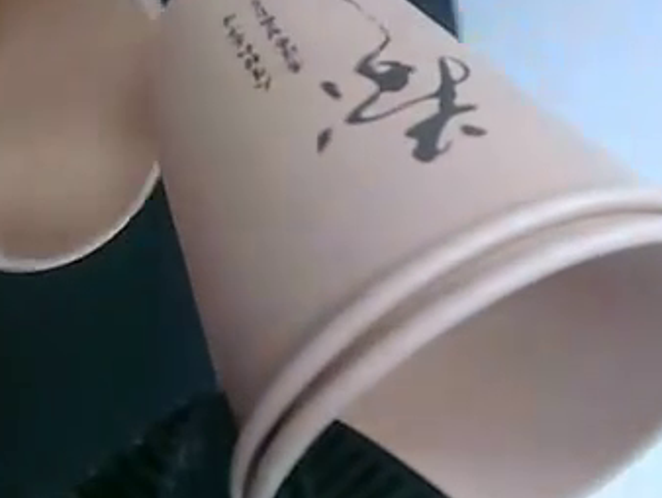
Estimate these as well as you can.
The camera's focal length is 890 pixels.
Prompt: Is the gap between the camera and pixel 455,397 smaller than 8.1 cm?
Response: No.

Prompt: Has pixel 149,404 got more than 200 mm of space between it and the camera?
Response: Yes.

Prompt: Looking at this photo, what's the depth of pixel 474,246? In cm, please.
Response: 10

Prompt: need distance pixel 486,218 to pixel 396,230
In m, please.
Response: 0.01

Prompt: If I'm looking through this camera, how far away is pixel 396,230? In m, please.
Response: 0.11

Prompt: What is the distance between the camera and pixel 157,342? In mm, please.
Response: 368

